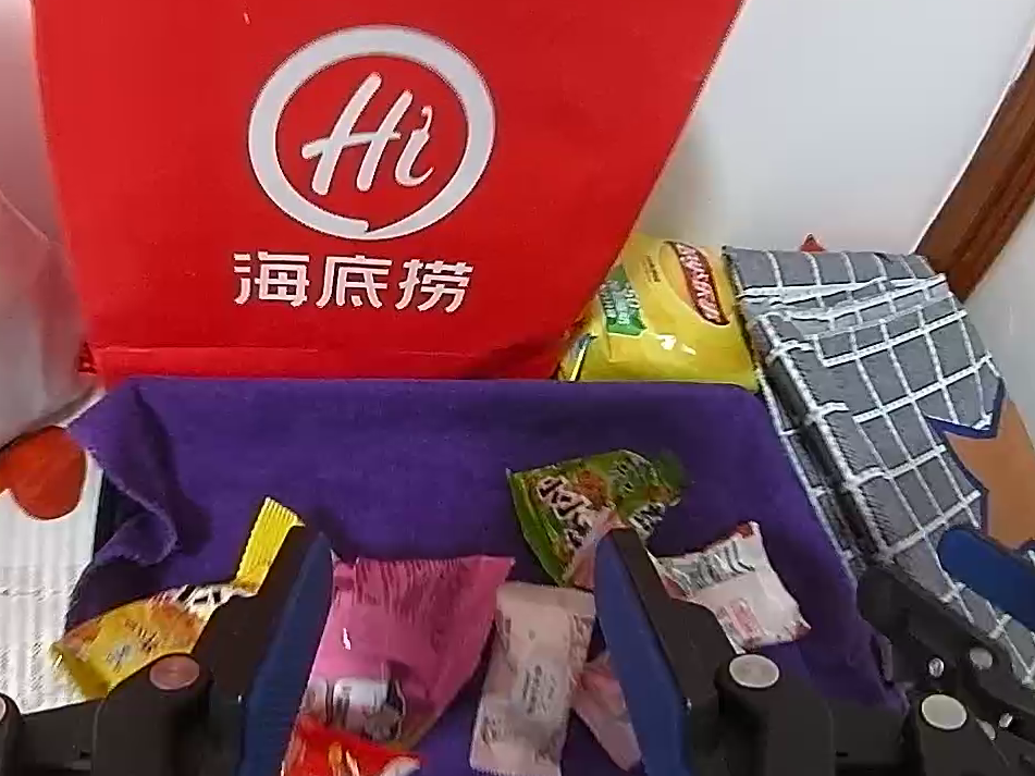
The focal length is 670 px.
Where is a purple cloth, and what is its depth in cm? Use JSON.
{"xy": [392, 465], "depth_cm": 30.9}
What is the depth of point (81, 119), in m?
0.18
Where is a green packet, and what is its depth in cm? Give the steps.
Location: (567, 504)
Endpoints: (525, 535), (673, 504)
Size in the image = sqrt((673 - 525)^2 + (535 - 504)^2) = 151 px
Real size: about 6.8 cm
Distance = focal length * real size / size in the image = 670 * 6.8 / 151 = 30.2 cm
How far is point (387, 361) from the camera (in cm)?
30.0
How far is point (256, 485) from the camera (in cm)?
28.7
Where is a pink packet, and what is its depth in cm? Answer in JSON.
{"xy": [596, 701], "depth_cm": 24.4}
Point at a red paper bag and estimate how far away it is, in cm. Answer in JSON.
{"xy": [373, 62], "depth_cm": 19.3}
